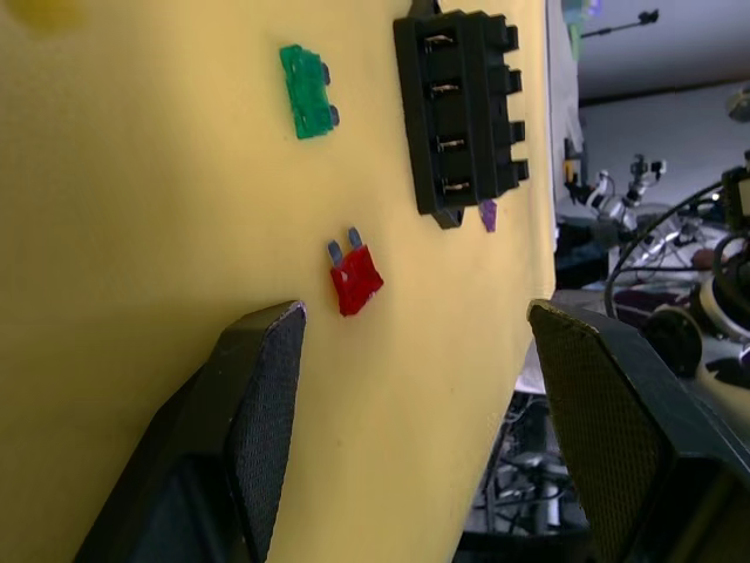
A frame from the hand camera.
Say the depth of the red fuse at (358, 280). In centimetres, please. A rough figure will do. 12 cm
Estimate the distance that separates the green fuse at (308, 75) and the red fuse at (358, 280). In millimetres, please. 52 mm
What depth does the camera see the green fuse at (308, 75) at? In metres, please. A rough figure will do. 0.11 m
